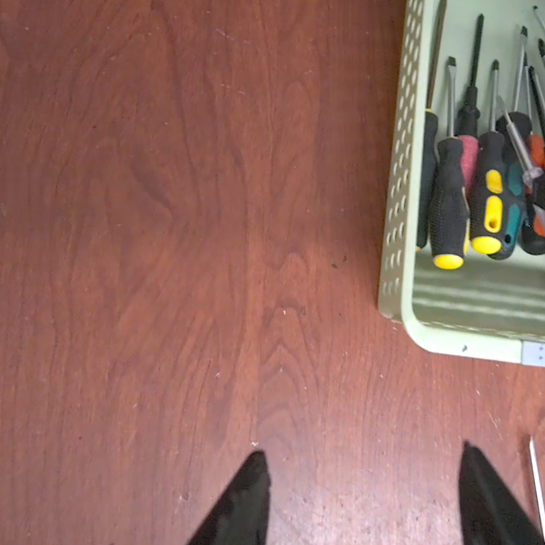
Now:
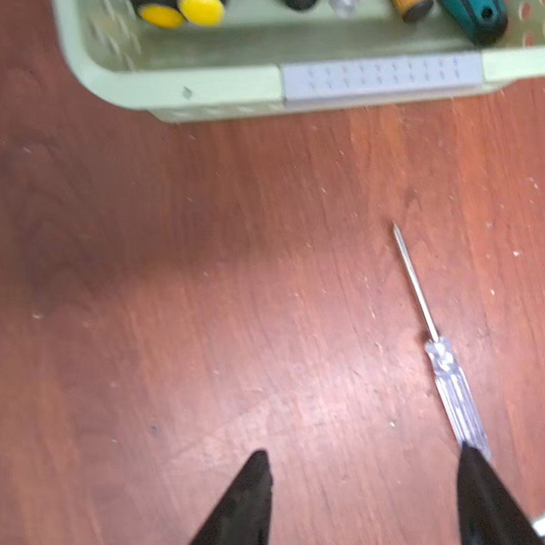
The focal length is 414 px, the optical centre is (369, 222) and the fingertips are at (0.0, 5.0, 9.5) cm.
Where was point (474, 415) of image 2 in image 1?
out of view
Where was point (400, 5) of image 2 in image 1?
out of view
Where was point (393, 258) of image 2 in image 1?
[521, 466]
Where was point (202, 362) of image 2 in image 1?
[358, 514]
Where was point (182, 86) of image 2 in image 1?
[463, 344]
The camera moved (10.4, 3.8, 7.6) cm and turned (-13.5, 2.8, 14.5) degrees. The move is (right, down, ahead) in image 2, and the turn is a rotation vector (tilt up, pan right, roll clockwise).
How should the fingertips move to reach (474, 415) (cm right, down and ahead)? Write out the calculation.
Match in image 1: out of view, so can't triangulate
Depth by eye ≈ 24.2 cm
Right of the camera ≈ 6.1 cm
Down from the camera ≈ 10.5 cm
From the fingertips = (right, down, depth) - fingertips = (6.1, 10.5, 24.2) - (0.0, 5.0, 9.5) = (6.1, 5.5, 14.7) cm
Is that point where the fingertips would close? no
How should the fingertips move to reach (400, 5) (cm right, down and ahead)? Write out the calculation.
Match in image 1: out of view, so can't triangulate
Depth by eye ≈ 22.2 cm
Right of the camera ≈ 1.7 cm
Down from the camera ≈ -11.0 cm
From the fingertips = (right, down, depth) - fingertips = (1.7, -11.0, 22.2) - (0.0, 5.0, 9.5) = (1.7, -16.0, 12.7) cm
Is that point where the fingertips would close? no
